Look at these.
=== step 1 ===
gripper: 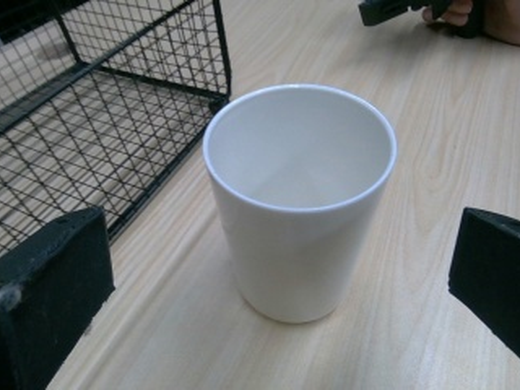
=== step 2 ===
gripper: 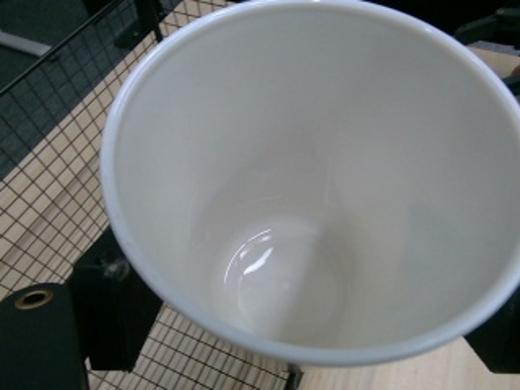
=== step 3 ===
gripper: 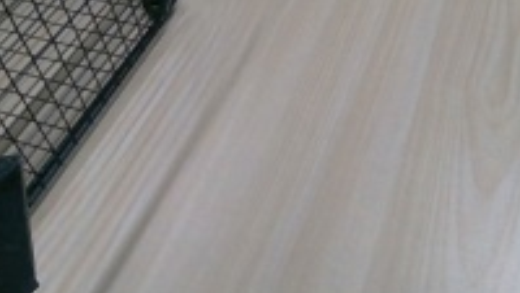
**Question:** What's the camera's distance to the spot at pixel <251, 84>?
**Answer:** 28.4 cm

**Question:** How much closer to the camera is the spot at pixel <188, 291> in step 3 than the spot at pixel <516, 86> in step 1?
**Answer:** 10.7 cm

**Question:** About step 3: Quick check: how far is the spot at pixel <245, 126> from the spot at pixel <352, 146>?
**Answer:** 5.1 cm

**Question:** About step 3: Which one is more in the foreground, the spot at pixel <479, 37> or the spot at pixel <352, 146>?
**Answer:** the spot at pixel <352, 146>

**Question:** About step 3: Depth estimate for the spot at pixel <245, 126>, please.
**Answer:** 26.7 cm

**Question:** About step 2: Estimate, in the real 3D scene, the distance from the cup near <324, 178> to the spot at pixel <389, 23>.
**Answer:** 5.3 cm

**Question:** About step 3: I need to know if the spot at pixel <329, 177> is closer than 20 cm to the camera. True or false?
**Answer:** false

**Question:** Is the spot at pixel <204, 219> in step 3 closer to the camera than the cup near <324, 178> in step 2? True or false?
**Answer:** false

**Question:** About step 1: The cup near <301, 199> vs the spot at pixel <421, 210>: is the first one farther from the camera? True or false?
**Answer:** false

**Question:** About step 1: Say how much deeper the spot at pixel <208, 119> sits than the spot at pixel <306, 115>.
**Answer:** 14.3 cm

